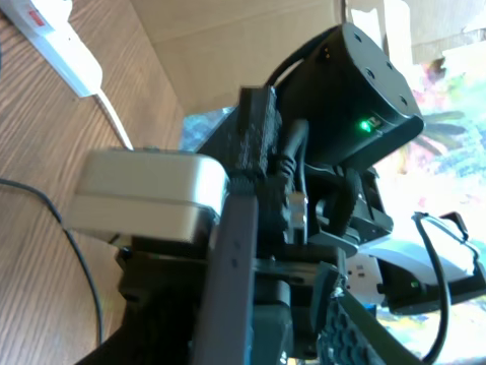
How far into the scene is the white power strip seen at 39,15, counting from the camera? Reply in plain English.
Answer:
From the viewpoint of this photo, the white power strip seen at 39,15 is 36.4 cm away.
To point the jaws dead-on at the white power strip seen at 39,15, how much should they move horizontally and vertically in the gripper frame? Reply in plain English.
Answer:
In the plane perpendicular to the gripper's axis, the tool must move to align with the white power strip seen at 39,15 by 22.5 cm left and 7.9 cm up.
